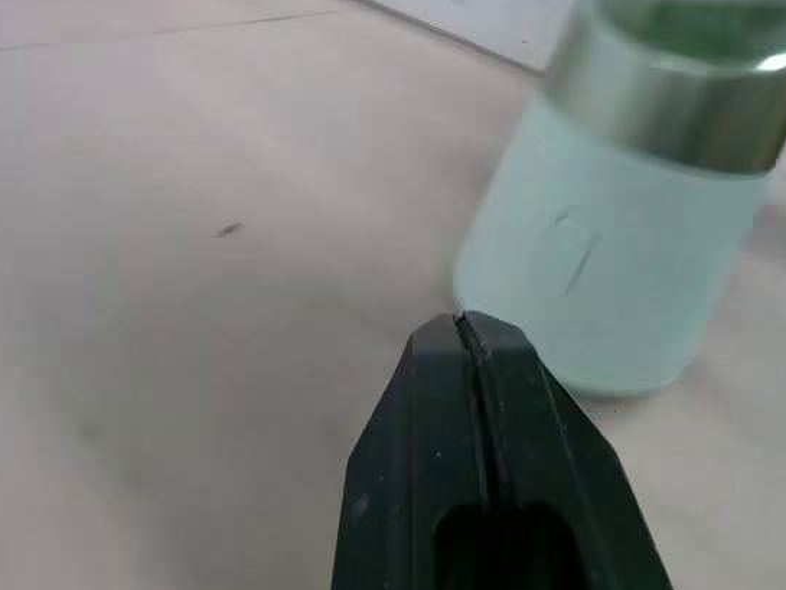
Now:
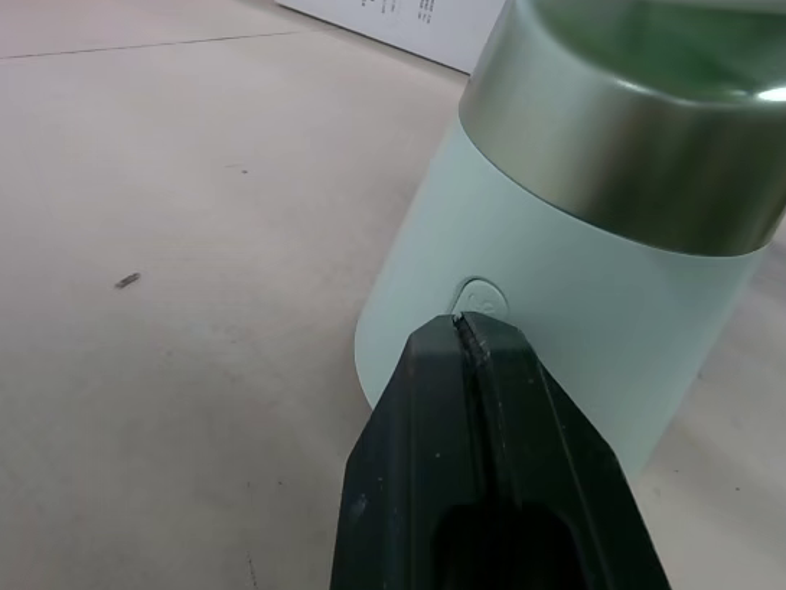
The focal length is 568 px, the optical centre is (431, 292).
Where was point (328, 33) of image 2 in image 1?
[369, 13]
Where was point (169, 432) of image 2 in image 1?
[277, 337]
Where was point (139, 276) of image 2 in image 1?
[239, 225]
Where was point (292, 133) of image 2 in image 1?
[345, 109]
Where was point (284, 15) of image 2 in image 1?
out of view
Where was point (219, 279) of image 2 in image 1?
[299, 230]
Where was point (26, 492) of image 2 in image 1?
[189, 369]
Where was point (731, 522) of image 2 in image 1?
[685, 422]
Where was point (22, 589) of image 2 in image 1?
[200, 425]
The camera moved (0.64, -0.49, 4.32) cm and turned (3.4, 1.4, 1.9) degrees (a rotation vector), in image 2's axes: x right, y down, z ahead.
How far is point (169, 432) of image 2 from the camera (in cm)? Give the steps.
Same point in image 1: (277, 337)
Lens distortion: small
Corrected for the turn = (277, 337) rotated by (-3.4, -1.4, -1.9) degrees = (263, 377)
Parallax in x = 263 - 169 = 94 px
Pixels from centre = 263 - 431 = -168 px
Depth = (focal length * move right - pixels from centre * move ahead) / parallax = (568 * 0.64 - (-168) * 4.32) / 94 = (363.52 - (-725.76)) / 94 = 1089.28 / 94 = 11.6 cm
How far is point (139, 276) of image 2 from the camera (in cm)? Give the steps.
Same point in image 1: (239, 225)
Lens distortion: small
Corrected for the turn = (239, 225) rotated by (-3.4, -1.4, -1.9) degrees = (223, 265)
Parallax in x = 223 - 139 = 84 px
Pixels from centre = 223 - 431 = -208 px
Depth = (focal length * move right - pixels from centre * move ahead) / parallax = (568 * 0.64 - (-208) * 4.32) / 84 = (363.52 - (-898.56)) / 84 = 1262.08 / 84 = 15.0 cm
